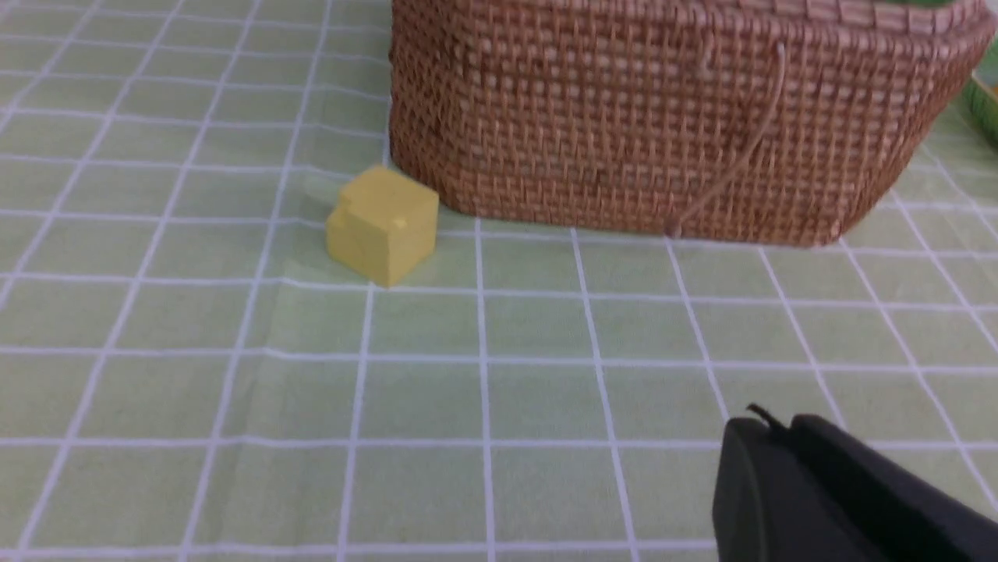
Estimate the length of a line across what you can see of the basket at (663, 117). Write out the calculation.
Actual size ≈ 25.7 cm
Edge pixels: (389, 123), (932, 123)
Size in the image = 932 - 389 = 543 px
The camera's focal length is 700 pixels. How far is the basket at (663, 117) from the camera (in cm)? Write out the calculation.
Distance from the camera = focal length · actual size / size in the image = 700 · 25.7 / 543 = 33.1 cm
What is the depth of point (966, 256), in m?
0.377
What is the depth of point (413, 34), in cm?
31.1
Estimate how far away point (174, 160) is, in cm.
35.3
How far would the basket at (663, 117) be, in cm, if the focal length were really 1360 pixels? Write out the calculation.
Distance from the camera = focal length · actual size / size in the image = 1360 · 25.7 / 543 = 64.4 cm
